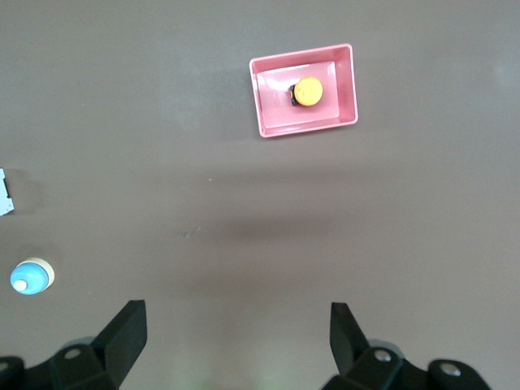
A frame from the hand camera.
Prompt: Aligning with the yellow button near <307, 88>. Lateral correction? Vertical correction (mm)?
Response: Right 77 millimeters, then up 176 millimeters.

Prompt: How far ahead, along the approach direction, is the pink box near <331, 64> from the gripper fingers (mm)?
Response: 364 millimeters.

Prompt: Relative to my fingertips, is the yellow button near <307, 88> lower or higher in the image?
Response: Higher.

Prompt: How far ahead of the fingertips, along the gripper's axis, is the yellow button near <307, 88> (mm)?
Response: 294 millimeters.

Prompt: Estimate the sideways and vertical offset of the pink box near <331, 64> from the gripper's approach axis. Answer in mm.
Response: Right 124 millimeters, then up 229 millimeters.

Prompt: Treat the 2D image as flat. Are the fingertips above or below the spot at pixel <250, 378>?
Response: Above.

